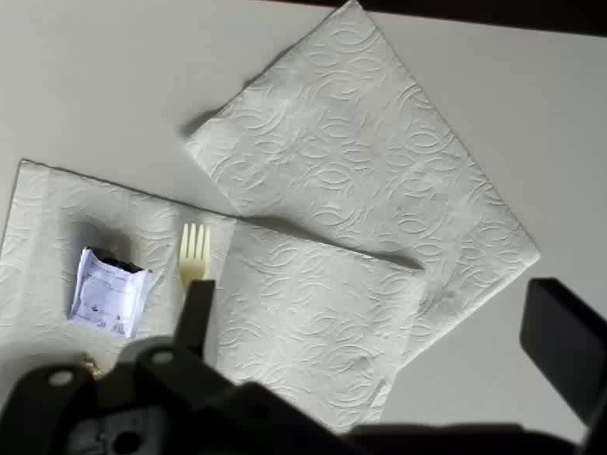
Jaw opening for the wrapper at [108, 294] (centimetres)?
5.8 centimetres

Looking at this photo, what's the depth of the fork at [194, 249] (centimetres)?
48.4 centimetres

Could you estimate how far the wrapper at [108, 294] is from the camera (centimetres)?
46.9 centimetres

